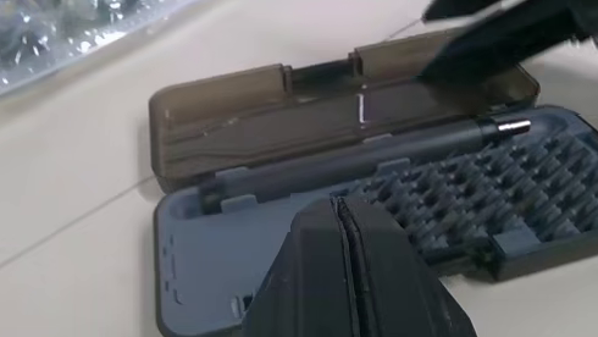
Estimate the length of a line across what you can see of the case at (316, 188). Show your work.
Physical size ≈ 20.3 cm
Opposite edges: (155, 232), (581, 118)
Apparent size = √((581 - 155)² + (232 - 118)²) = 441 px
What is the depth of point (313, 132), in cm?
26.1
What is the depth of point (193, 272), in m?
0.189
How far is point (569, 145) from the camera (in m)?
0.212
